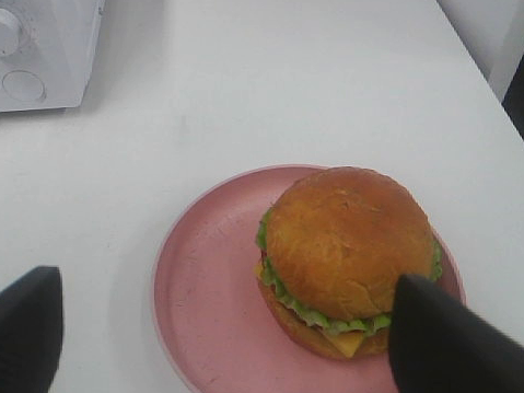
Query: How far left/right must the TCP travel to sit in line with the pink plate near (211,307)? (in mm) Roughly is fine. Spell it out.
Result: Left: ten millimetres.
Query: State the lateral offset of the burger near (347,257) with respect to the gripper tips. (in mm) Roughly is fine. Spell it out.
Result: Right: sixty-eight millimetres.
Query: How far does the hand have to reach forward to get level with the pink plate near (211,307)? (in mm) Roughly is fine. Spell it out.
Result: Two hundred twenty-eight millimetres.
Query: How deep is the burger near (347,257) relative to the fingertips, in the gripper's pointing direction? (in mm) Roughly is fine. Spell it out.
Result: One hundred sixty-eight millimetres.
